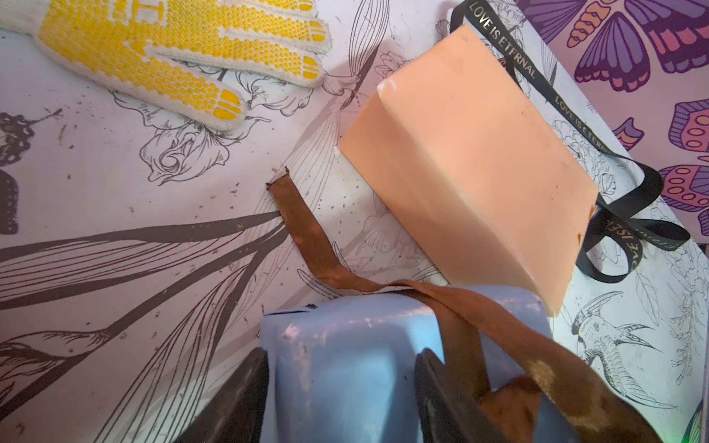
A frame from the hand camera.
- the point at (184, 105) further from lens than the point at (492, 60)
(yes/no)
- no
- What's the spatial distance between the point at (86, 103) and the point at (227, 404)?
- 181 millimeters
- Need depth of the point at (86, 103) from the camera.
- 140 millimeters
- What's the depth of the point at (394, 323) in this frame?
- 97 millimeters
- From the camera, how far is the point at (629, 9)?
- 360 millimeters
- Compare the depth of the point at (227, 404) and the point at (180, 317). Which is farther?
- the point at (180, 317)
